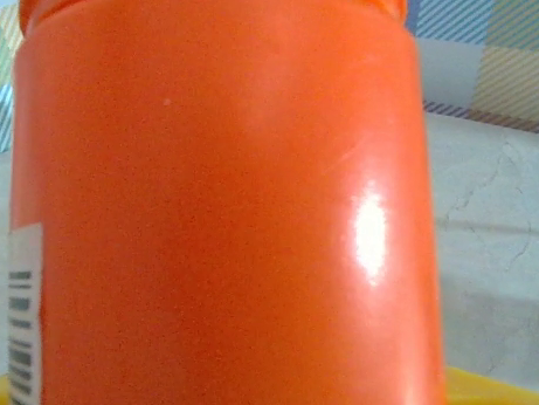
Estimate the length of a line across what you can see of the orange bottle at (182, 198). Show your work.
True span ≈ 5.0 cm
Edges: (13, 198), (429, 198)
Apparent span = 429 - 13 = 416 px
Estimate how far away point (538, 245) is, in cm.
39.2
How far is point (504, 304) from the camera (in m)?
0.343
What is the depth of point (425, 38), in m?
0.621
